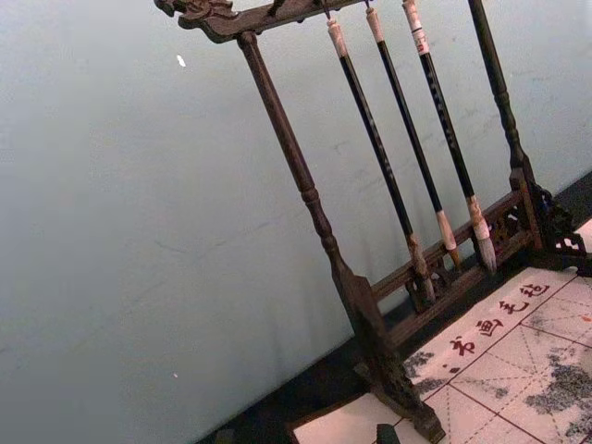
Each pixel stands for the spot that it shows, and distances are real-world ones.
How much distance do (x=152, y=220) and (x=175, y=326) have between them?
10.6 cm

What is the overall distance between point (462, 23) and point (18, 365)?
0.548m

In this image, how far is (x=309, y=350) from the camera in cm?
40.7

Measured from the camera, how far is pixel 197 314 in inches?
13.83

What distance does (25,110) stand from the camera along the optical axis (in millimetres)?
273

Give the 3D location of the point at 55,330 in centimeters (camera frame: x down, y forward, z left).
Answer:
(9.9, 31.2, 20.9)

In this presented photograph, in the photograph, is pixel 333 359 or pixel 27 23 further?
pixel 333 359

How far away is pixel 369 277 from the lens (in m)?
0.415

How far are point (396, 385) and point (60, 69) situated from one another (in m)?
0.343

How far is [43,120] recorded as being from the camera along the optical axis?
0.914 feet

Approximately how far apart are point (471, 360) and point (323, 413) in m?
0.130

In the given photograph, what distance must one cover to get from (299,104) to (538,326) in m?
0.276

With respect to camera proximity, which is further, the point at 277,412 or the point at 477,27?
the point at 277,412

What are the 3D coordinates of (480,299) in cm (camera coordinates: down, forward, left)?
(7.5, 32.7, -16.5)

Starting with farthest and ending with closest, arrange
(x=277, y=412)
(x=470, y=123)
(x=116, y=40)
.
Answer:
(x=470, y=123) → (x=277, y=412) → (x=116, y=40)

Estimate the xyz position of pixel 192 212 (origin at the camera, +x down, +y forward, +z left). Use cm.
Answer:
(-0.4, 33.2, 9.5)

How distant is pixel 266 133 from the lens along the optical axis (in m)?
0.343

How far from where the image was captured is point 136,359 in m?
0.341

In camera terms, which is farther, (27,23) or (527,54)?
(527,54)

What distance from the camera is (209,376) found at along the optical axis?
0.370 meters

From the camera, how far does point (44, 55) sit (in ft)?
0.887

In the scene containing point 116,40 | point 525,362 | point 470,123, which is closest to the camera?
point 525,362

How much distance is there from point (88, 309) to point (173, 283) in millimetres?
74
